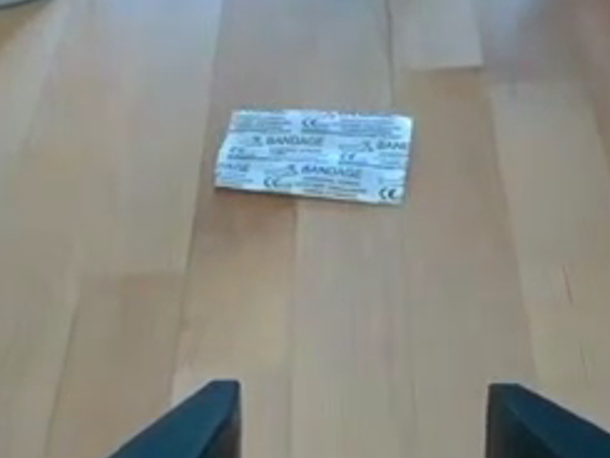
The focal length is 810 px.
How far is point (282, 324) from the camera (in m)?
0.330
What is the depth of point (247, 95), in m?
0.416
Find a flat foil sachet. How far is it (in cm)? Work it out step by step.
Location: (317, 158)
Endpoints: (219, 145), (410, 161)
Span in pixels = √((410 - 219)² + (161 - 145)²) = 192 px
Real span ≈ 9.3 cm
Distance from the camera = focal length × real span / span in pixels = 810 × 9.3 / 192 = 39.2 cm
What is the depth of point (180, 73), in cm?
43.2
